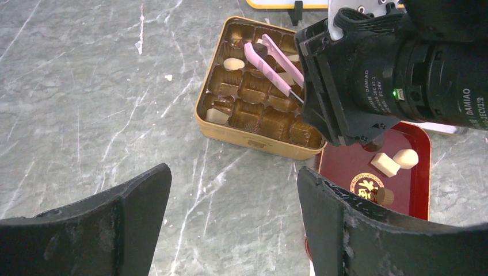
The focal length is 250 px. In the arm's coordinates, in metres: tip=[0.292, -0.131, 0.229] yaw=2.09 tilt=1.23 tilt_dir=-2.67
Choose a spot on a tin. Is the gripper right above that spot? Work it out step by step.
Tin: pixel (258, 140)
Going straight down, the gripper lands at: (218, 201)
Error right in the image ≈ 0.049 m
Error up in the image ≈ 0.079 m
Image right, in the arm's axes = (cos(yaw), sin(yaw)) = (cos(2.09), sin(2.09)) = (-0.496, 0.868)
Image up, in the arm's axes = (-sin(yaw), cos(yaw)) = (-0.868, -0.496)
Move = error right * image right + error up * image up = 0.049 * (-0.496, 0.868) + 0.079 * (-0.868, -0.496) = (-0.093, 0.003) m
Target = tip + move = (0.292, -0.131) + (-0.093, 0.003) = (0.199, -0.128) m
Length of the move = sqrt((-0.093)^2 + 0.003^2) = 0.093 m
Lined up (within 0.02 m)? 0.093 >= 0.02, so no
